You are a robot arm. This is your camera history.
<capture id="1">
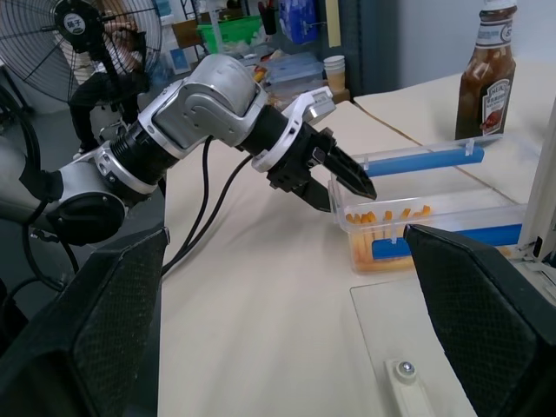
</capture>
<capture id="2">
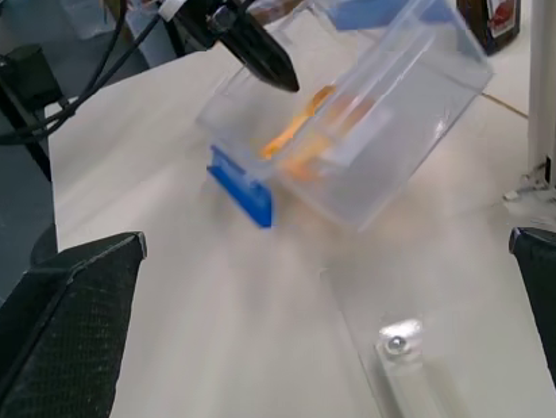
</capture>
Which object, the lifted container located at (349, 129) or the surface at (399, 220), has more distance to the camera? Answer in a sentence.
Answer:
That's the surface at (399, 220).
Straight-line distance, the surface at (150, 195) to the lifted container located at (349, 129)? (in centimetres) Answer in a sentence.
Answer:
It's about 22.6 cm.
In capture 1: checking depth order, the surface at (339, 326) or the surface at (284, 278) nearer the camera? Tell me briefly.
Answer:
The surface at (339, 326), I think.
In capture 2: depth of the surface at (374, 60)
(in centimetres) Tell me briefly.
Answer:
29.8 cm, roughly.
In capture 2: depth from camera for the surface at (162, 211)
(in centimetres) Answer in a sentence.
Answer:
It's about 45.2 cm away.
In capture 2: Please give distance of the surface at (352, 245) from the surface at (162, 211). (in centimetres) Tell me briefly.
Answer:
Just about 17.2 cm.
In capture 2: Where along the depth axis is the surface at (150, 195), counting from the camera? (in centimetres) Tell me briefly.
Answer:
Roughly 47.4 cm.
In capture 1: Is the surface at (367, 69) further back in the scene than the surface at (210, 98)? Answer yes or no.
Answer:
Yes
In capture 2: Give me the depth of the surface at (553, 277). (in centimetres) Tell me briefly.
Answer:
Around 8.5 cm.
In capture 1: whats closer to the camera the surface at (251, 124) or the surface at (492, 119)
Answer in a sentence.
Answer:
The surface at (251, 124) is closer to the camera.
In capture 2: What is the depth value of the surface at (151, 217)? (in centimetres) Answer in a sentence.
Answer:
Its depth is about 45.0 cm.
